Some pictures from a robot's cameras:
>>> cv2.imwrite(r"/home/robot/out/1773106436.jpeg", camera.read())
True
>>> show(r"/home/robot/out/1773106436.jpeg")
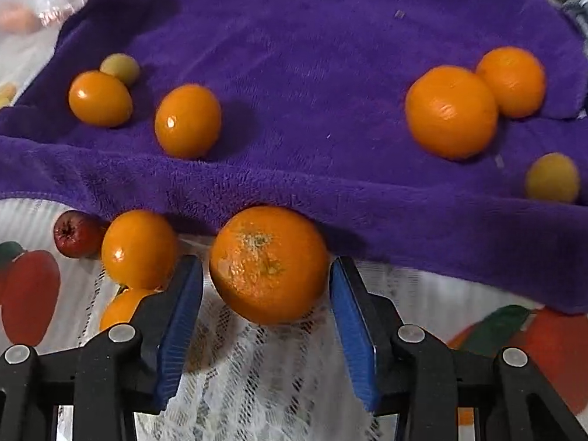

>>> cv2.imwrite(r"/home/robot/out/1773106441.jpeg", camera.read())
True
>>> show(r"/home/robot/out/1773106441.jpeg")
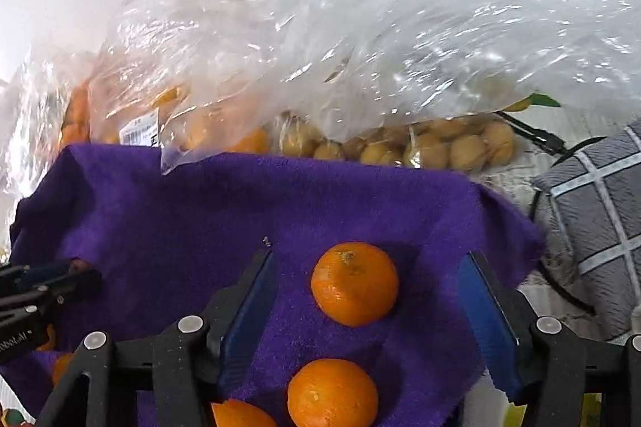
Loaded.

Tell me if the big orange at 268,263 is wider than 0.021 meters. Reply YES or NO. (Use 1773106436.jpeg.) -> YES
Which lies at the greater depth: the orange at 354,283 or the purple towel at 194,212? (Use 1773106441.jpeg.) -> the purple towel
